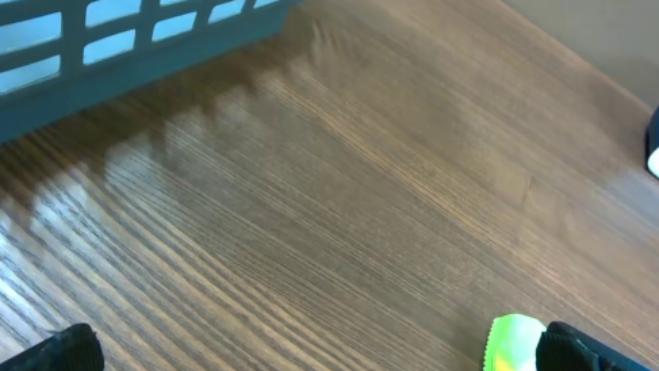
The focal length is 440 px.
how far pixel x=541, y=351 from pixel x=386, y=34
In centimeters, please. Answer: 35 centimeters.
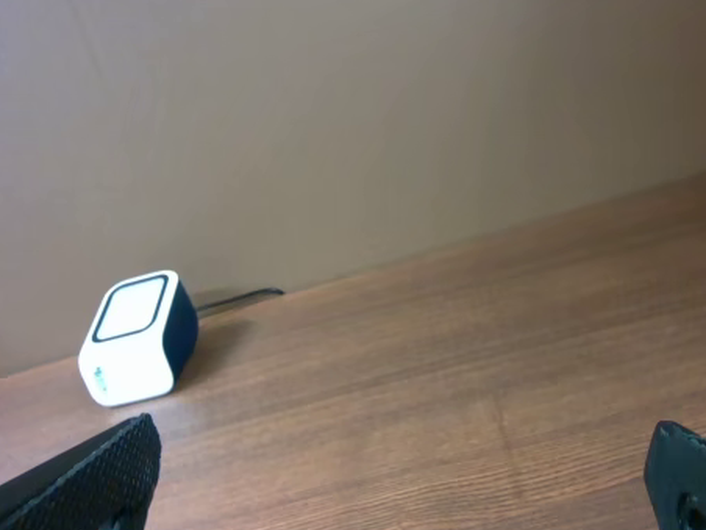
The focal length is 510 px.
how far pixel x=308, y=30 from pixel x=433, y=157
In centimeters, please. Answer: 19 centimeters.
